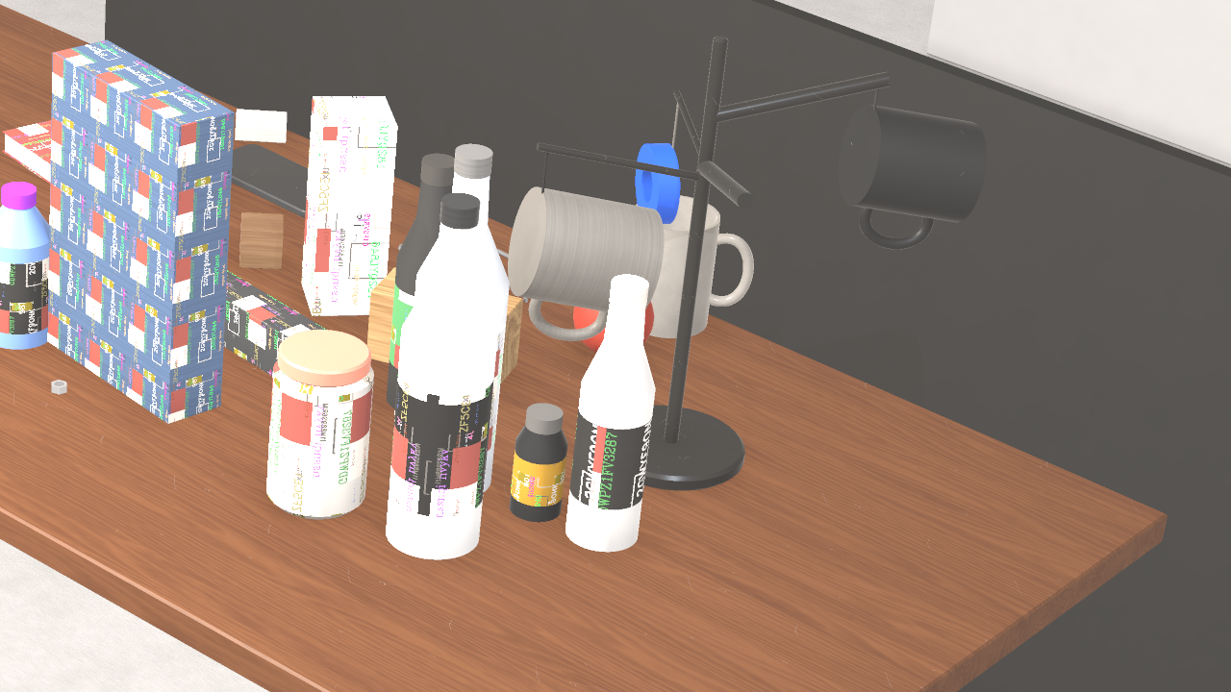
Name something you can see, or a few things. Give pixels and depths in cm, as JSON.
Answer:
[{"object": "bottle", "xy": [23, 268], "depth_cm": 268.9}, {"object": "cube", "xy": [261, 240], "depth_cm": 289.9}]

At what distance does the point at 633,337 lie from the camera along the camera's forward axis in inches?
96.38

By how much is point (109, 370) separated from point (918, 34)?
342.9 cm

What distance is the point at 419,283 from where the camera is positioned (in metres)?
2.502

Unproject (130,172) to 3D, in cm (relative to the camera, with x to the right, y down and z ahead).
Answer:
(-40.4, -14.5, 257.6)

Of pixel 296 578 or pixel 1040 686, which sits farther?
pixel 1040 686

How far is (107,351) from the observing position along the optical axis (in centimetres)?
267.4

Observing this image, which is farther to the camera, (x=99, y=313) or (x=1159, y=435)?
(x=1159, y=435)

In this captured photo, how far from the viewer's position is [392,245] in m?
2.984

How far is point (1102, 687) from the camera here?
3206 mm

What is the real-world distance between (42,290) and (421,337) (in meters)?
0.470

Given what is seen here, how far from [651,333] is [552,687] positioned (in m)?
0.601

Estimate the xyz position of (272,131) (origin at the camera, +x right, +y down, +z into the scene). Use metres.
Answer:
(-0.351, -0.220, 3.163)

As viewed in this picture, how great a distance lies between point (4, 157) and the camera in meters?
3.074

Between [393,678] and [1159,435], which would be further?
[1159,435]

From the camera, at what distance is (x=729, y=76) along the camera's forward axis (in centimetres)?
325.9

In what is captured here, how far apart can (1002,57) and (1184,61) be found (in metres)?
0.375

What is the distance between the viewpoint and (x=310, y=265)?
2.839 metres
